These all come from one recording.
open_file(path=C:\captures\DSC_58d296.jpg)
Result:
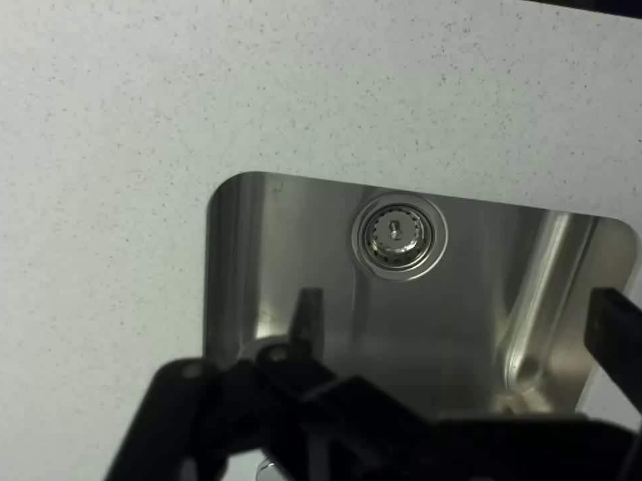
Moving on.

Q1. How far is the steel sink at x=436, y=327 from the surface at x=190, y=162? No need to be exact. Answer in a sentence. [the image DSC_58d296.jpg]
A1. From the steel sink at x=436, y=327 to the surface at x=190, y=162 it is 385 mm.

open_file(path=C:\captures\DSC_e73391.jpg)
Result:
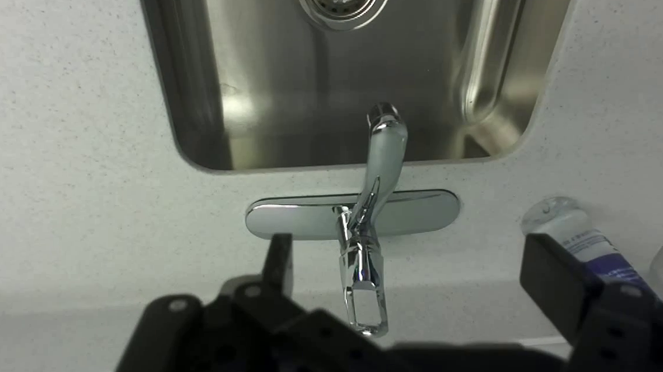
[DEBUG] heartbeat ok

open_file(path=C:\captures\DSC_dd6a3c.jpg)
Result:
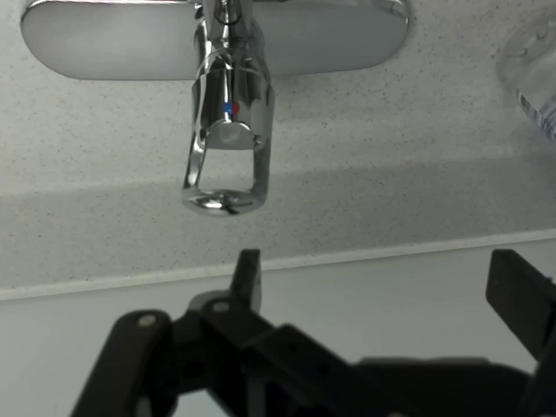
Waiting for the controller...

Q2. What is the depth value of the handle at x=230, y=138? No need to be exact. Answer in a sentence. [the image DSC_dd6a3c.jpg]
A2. The handle at x=230, y=138 has a depth from the camera of 209 mm.

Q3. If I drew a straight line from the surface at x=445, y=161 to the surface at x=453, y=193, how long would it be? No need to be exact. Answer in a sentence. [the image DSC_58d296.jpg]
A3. The estimated distance from the surface at x=453, y=193 to the surface at x=445, y=161 is 28 mm.

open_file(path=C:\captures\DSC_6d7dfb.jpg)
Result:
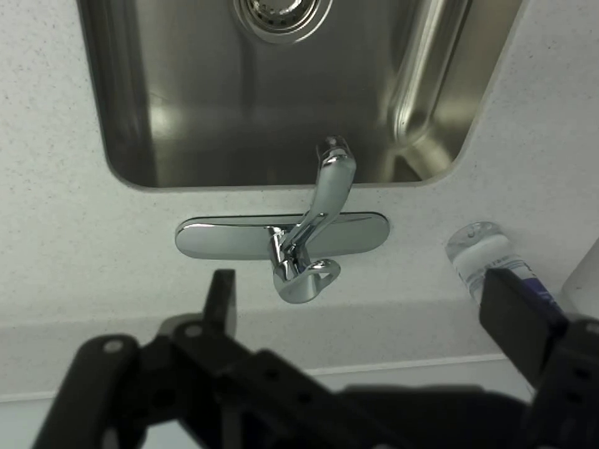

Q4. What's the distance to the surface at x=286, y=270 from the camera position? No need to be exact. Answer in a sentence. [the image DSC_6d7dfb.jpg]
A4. Along the camera's viewing axis, the surface at x=286, y=270 is 480 mm out.

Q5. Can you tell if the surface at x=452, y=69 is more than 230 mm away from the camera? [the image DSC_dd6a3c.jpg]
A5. yep

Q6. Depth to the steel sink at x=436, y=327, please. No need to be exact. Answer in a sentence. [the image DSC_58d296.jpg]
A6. Looking through the camera, the steel sink at x=436, y=327 is about 629 mm away.

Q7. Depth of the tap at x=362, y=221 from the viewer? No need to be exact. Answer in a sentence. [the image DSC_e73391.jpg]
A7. The tap at x=362, y=221 has a depth from the camera of 433 mm.

